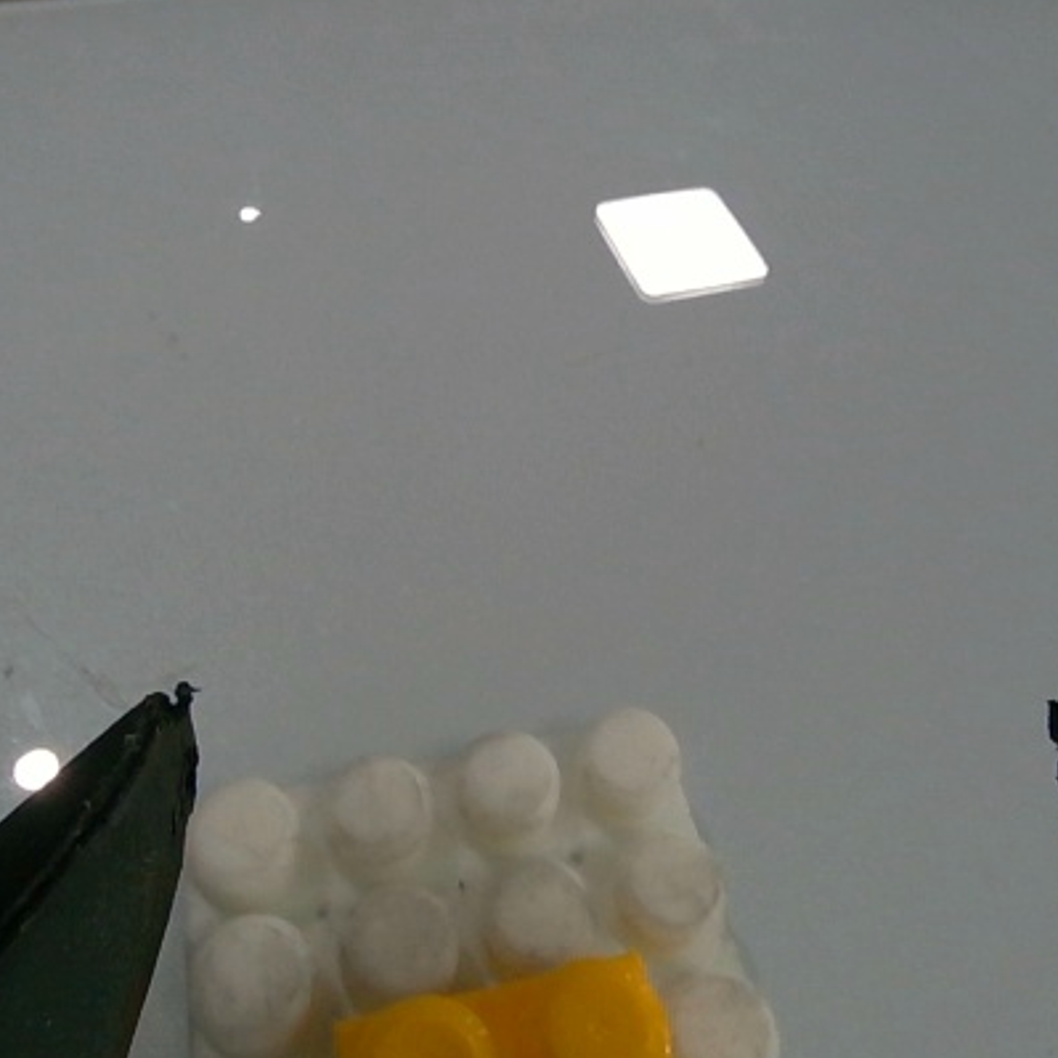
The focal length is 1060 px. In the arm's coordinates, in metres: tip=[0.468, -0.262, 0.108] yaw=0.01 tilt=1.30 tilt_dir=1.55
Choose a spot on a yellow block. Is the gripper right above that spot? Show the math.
Yellow block: at (502, 1027)
Going straight down, the gripper lands at: (459, 1040)
Offset right in the picture: about 0.008 m
Offset up in the picture: about 0.004 m
Picture right, in the arm's axes = (cos(yaw), sin(yaw)) = (cos(0.01), sin(0.01)) = (1.000, 0.010)
Picture up, in the arm's axes = (-sin(yaw), cos(yaw)) = (-0.010, 1.000)
Move = offset right * picture right + offset up * picture up = 0.008 * (1.000, 0.010) + 0.004 * (-0.010, 1.000) = (0.008, 0.004) m
Goal = tip + move = (0.468, -0.262) + (0.008, 0.004) = (0.476, -0.258) m
Length of the move = sqrt(0.008^2 + 0.004^2) = 0.009 m
Lined up (within 0.02 m)? 0.009 < 0.02, so yes
